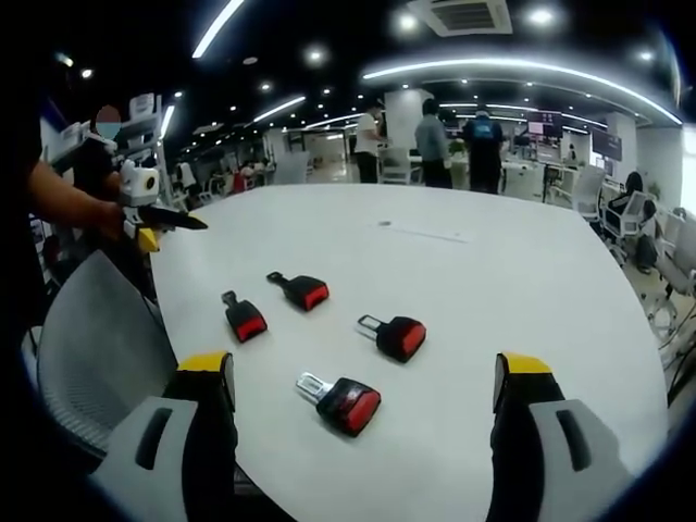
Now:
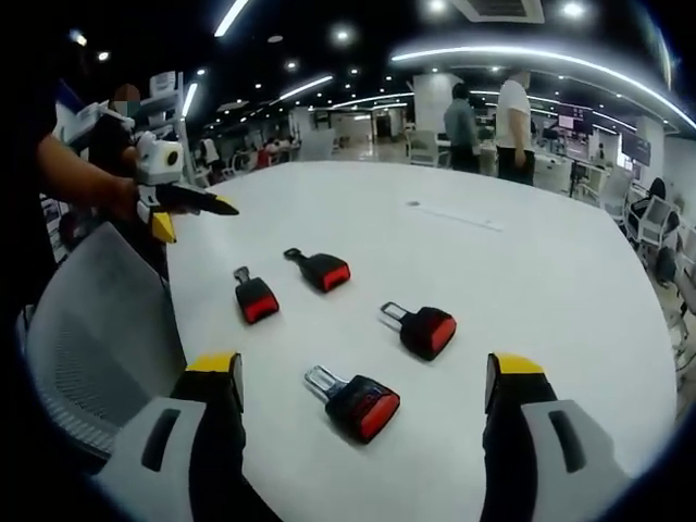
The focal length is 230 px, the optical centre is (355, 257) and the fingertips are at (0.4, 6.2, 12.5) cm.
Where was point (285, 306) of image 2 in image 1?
[272, 325]
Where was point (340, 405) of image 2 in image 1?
[328, 404]
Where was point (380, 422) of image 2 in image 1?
[365, 417]
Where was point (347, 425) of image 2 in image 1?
[335, 421]
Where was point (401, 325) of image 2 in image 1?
[377, 334]
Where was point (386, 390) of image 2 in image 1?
[367, 389]
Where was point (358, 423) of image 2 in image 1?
[344, 418]
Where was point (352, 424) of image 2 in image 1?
[340, 419]
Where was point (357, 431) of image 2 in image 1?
[344, 425]
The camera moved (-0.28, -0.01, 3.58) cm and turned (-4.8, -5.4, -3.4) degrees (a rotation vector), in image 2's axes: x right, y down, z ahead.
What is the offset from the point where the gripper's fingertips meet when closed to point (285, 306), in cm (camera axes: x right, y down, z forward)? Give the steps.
In image 1: (272, 325)
Lens distortion: small
With the camera's turn undone = (272, 325) rotated by (4.8, 5.4, 3.4) degrees = (294, 299)
Parallax in x = 294 - 285 = 9 px, too small to triangulate
Depth ≈ 30.6 cm
Right of the camera ≈ -9.8 cm
Down from the camera ≈ 6.9 cm
Offset = (right, down, depth) - fingertips = (-9.8, 6.9, 30.6) - (0.4, 6.2, 12.5) = (-10.2, 0.7, 18.1) cm
Is that point where the fingertips would close? no
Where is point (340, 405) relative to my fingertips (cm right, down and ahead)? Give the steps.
In image 1: (328, 404)
Lens distortion: too large to triangulate
Depth ≈ 15.6 cm
Right of the camera ≈ -1.2 cm
Down from the camera ≈ 11.8 cm
Offset = (right, down, depth) - fingertips = (-1.2, 11.8, 15.6) - (0.4, 6.2, 12.5) = (-1.6, 5.6, 3.1) cm
Is that point where the fingertips would close? no
